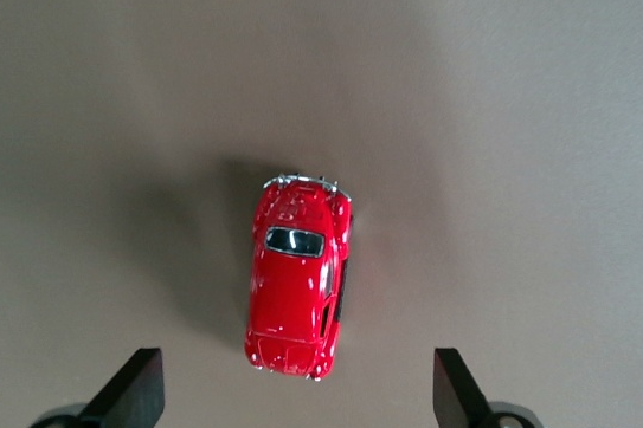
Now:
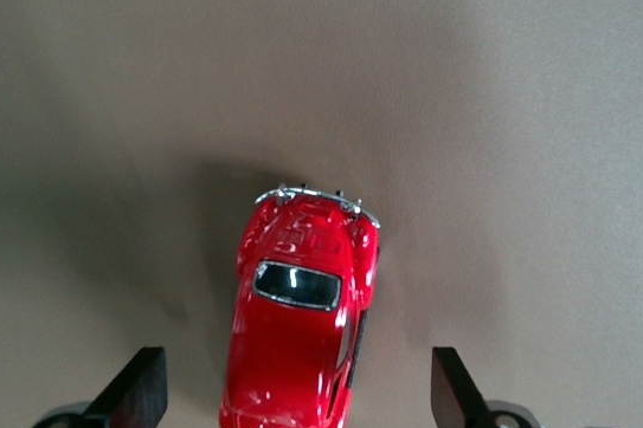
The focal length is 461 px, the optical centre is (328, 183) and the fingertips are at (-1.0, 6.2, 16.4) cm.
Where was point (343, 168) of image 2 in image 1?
[328, 157]
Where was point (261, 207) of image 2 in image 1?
[267, 191]
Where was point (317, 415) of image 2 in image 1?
[314, 335]
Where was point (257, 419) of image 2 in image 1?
[273, 339]
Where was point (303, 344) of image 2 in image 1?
[301, 283]
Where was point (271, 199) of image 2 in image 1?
[274, 184]
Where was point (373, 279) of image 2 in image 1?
[348, 237]
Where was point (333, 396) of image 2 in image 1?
[324, 320]
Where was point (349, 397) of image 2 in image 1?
[339, 330]
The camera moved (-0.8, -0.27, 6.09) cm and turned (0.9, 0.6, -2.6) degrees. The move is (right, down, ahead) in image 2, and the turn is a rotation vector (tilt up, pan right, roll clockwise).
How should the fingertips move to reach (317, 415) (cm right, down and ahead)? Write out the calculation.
Same point in image 1: (314, 335)
Lens distortion: small
Corrected for the turn = (314, 335) rotated by (-0.9, -0.6, 2.6) degrees = (302, 342)
Shift in y = 342 - 415 = -73 px
Pixels from centre = 342 - 183 = 159 px
Depth = (focal length · move down - pixels from centre · move ahead) / shift = (461 · (-0.27) - 159 · 6.09) / (-73) = (-124.47 - 968.31) / (-73) = -1092.78 / (-73) = 15.0 cm
Right of the camera = (x - centre x) · depth / focal length = (317 - 328) · 15.0 / 461 = -0.4 cm
Down from the camera = (y - centre y) · depth / focal length = (415 - 183) · 15.0 / 461 = 7.5 cm
From the fingertips = (right, down, depth) - fingertips = (-0.4, 7.5, 15.0) - (-1.0, 6.2, 16.4) = (0.6, 1.3, -1.4) cm
Between the fingers? maybe
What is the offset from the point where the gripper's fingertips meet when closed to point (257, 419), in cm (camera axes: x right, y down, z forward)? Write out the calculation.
Same point in image 1: (273, 339)
Lens distortion: small
Corrected for the turn = (273, 339) rotated by (-0.9, -0.6, 2.6) degrees = (261, 345)
Shift in y = 345 - 419 = -74 px
Pixels from centre = 345 - 183 = 162 px
Depth = (focal length · move down - pixels from centre · move ahead) / shift = (461 · (-0.27) - 162 · 6.09) / (-74) = (-124.47 - 986.58) / (-74) = -1111.05 / (-74) = 15.0 cm
Right of the camera = (x - centre x) · depth / focal length = (257 - 328) · 15.0 / 461 = -2.3 cm
Down from the camera = (y - centre y) · depth / focal length = (419 - 183) · 15.0 / 461 = 7.7 cm
From the fingertips = (right, down, depth) - fingertips = (-2.3, 7.7, 15.0) - (-1.0, 6.2, 16.4) = (-1.3, 1.5, -1.4) cm
Between the fingers? maybe
